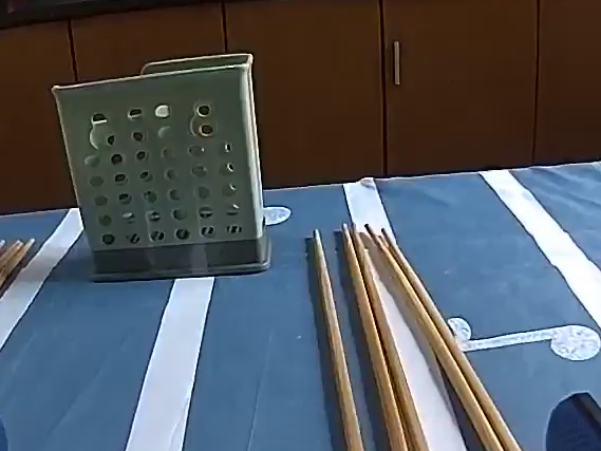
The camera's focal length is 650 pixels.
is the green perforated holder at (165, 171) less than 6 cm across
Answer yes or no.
no
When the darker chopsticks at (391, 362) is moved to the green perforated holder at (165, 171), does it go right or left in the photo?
left
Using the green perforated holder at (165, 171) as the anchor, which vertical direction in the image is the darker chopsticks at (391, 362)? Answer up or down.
down
